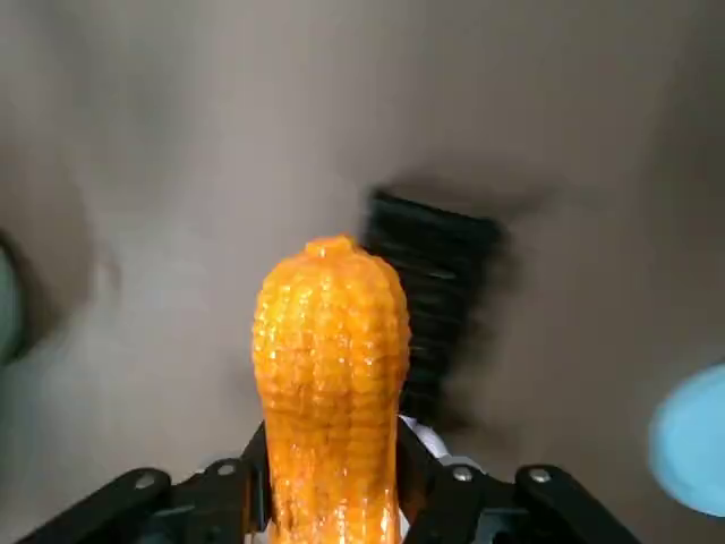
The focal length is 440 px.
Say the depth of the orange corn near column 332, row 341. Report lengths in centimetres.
10.7 centimeters.
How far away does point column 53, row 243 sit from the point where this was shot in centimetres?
46.0 centimeters.
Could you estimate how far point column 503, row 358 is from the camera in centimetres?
45.3 centimeters.
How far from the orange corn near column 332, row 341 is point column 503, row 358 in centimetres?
38.4 centimeters.
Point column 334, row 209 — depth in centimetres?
42.5 centimeters.
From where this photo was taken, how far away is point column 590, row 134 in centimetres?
38.6 centimeters.
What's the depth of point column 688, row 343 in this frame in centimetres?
43.2 centimeters.
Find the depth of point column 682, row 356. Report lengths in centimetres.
43.6 centimeters.
